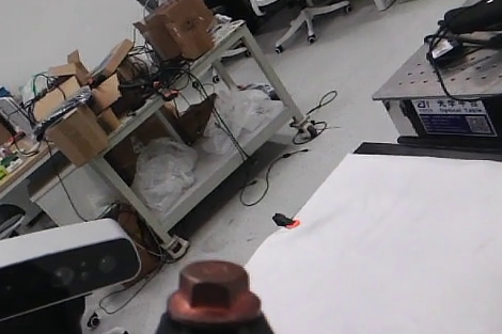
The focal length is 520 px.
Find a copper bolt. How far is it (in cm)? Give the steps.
Pixel: (215, 296)
Edge pixels: (214, 261), (214, 323)
Size in the image = 323 − 261 = 62 px
Physical size ≈ 1.3 cm
Depth = focal length × physical size / size in the image = 520 × 1.3 / 62 = 10.9 cm
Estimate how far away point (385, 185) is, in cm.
77.6
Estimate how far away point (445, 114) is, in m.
0.797
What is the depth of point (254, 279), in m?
0.787
